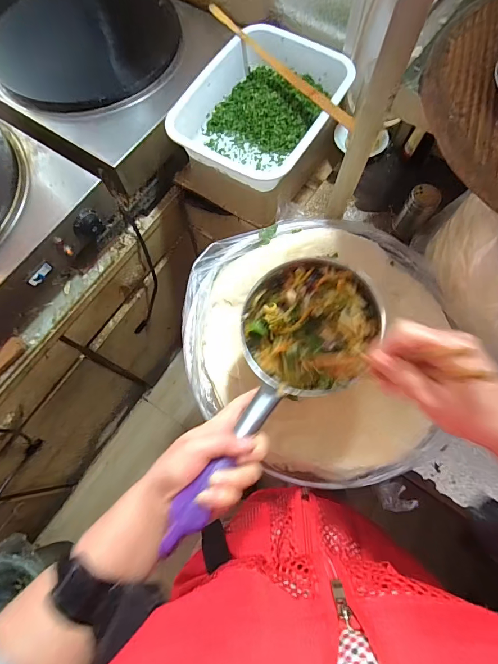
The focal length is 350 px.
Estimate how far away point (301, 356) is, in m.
0.335
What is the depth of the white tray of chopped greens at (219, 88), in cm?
66.8
